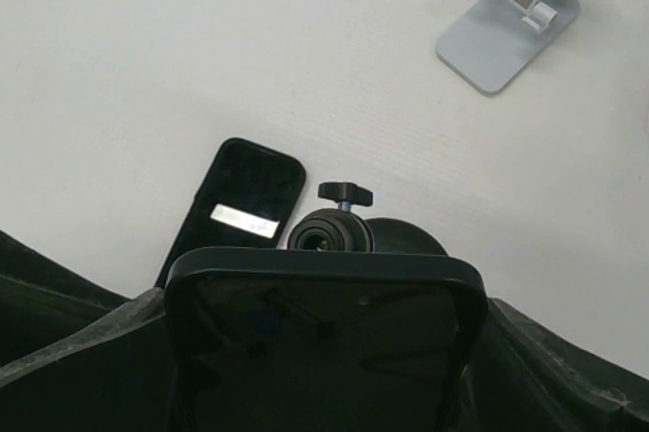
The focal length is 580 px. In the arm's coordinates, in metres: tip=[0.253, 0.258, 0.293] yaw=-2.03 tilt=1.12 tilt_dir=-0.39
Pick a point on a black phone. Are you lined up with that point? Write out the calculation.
Black phone: at (323, 340)
Spot straight below the gripper: (323, 301)
Offset right in the image ≈ 0.003 m
Offset up in the image ≈ -0.010 m
Image right, in the arm's axes = (cos(yaw), sin(yaw)) = (cos(-2.03), sin(-2.03)) = (-0.443, -0.896)
Image up, in the arm's axes = (-sin(yaw), cos(yaw)) = (0.896, -0.443)
Move = offset right × image right + offset up × image up = 0.003 × (-0.443, -0.896) + (-0.010) × (0.896, -0.443) = (-0.010, 0.002) m
Target = tip + move = (0.253, 0.258) + (-0.010, 0.002) = (0.243, 0.260) m
Length of the move = √((-0.010)² + 0.002²) = 0.010 m
Lined up (within 0.02 m)? 0.010 < 0.02, so yes
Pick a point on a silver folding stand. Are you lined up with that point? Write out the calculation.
Silver folding stand: at (524, 11)
Spot straight below the gripper: (323, 301)
Offset right in the image ≈ 0.112 m
Offset up in the image ≈ 0.241 m
Image right, in the arm's axes = (cos(yaw), sin(yaw)) = (cos(-2.03), sin(-2.03)) = (-0.443, -0.896)
Image up, in the arm's axes = (-sin(yaw), cos(yaw)) = (0.896, -0.443)
Move = offset right × image right + offset up × image up = 0.112 × (-0.443, -0.896) + 0.241 × (0.896, -0.443) = (0.166, -0.207) m
Target = tip + move = (0.253, 0.258) + (0.166, -0.207) = (0.419, 0.051) m
Length of the move = √(0.166² + (-0.207)²) = 0.265 m
Lined up (within 0.02 m)? 0.265 ≥ 0.02, so no
